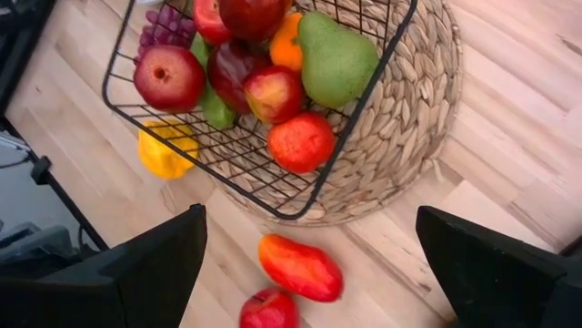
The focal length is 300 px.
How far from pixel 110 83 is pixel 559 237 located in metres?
0.68

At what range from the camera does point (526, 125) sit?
1.045 feet

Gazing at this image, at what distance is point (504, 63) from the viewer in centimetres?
32.4

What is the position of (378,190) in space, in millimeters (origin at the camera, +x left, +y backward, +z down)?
(-109, -360, 31)

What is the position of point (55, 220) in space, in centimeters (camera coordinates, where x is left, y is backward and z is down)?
(46.4, -58.0, 10.8)

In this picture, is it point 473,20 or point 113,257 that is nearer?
point 113,257

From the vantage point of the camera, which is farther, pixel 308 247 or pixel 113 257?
pixel 308 247

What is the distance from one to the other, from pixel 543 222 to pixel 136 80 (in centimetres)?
47.6

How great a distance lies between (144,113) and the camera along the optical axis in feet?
1.63

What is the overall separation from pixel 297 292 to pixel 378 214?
13.9cm

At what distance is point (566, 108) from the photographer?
1.006ft

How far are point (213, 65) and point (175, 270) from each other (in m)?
0.31

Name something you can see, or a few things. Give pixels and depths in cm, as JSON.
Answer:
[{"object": "orange", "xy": [288, 49], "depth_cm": 33.4}, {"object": "green pear", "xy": [336, 56], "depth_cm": 27.2}]

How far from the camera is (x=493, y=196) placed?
0.33m

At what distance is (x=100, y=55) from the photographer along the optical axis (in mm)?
529

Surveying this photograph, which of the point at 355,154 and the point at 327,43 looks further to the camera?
the point at 355,154

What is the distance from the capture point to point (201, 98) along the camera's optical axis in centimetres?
38.9

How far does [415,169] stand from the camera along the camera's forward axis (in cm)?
34.9
